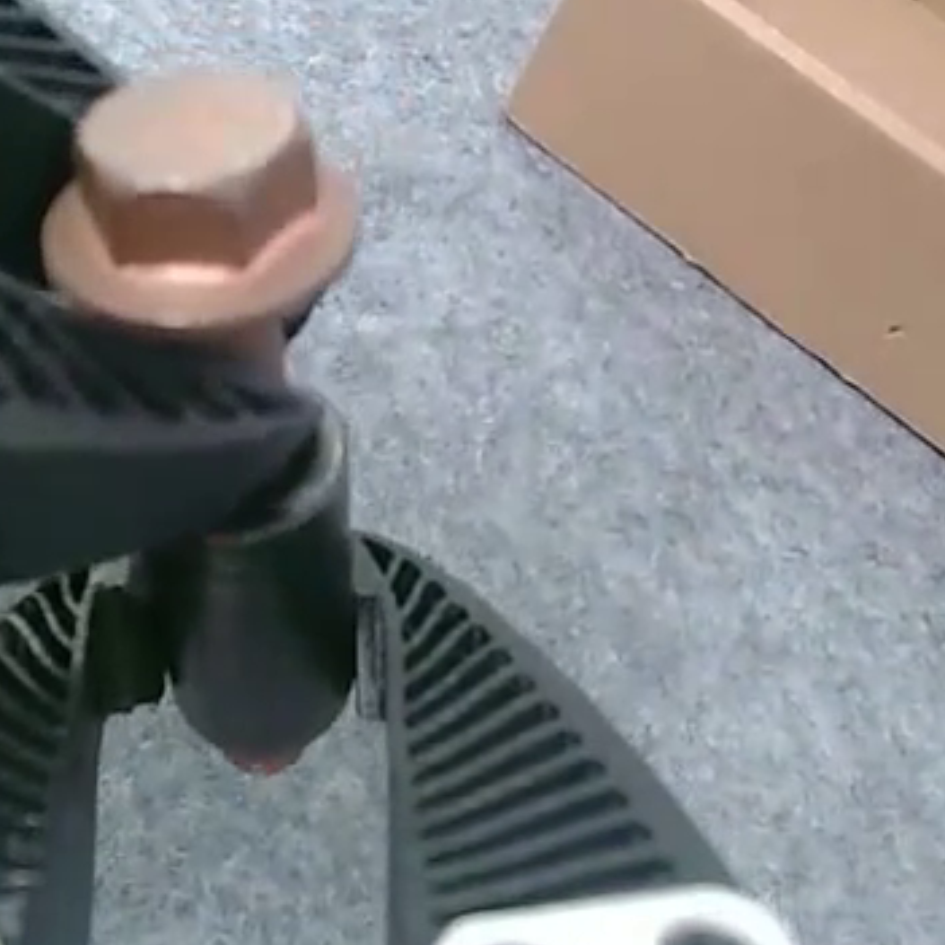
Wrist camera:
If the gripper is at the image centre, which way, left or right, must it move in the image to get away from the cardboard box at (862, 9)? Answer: left
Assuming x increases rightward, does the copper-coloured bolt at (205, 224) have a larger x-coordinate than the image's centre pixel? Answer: no
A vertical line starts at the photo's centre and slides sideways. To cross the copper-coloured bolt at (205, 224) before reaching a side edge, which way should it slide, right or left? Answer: left
